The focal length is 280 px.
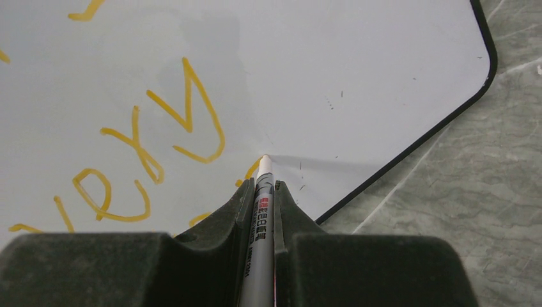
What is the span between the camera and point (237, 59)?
151 millimetres

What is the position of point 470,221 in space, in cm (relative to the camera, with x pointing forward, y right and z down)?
(19.9, 14.1, 5.0)

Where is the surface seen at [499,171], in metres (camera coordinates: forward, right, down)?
(0.200, 0.163, 0.014)

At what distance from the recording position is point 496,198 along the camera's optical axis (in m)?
0.196

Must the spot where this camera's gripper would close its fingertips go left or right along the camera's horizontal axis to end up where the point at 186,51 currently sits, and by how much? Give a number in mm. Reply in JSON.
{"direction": "left", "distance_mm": 42}

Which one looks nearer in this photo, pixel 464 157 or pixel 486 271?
pixel 486 271

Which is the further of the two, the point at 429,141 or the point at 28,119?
the point at 429,141

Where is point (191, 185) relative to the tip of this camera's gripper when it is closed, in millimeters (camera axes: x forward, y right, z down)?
(31, -49, 3)

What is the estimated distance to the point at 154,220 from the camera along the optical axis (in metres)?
0.188

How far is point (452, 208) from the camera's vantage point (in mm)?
205

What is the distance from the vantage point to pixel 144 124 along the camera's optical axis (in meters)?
0.158

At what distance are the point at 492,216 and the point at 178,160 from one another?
0.718ft

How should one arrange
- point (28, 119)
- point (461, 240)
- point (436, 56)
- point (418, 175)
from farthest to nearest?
point (418, 175)
point (461, 240)
point (436, 56)
point (28, 119)

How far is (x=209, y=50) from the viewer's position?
14.7 cm

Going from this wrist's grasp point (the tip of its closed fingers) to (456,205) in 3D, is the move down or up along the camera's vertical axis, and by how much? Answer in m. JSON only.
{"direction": "down", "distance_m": 0.021}

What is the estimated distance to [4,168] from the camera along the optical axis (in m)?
0.156

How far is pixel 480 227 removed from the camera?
0.195m

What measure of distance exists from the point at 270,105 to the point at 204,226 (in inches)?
3.76

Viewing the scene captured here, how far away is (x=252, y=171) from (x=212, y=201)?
35 millimetres

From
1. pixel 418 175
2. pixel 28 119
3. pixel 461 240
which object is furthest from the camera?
pixel 418 175

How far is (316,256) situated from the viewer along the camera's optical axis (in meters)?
0.033

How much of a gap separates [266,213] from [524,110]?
218mm

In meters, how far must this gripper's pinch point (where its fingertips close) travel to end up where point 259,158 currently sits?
0.034

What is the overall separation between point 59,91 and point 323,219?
18.5 centimetres

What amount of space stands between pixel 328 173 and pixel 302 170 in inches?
0.76

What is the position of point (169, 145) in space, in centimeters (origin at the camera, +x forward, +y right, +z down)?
(16.6, -6.4, -0.4)
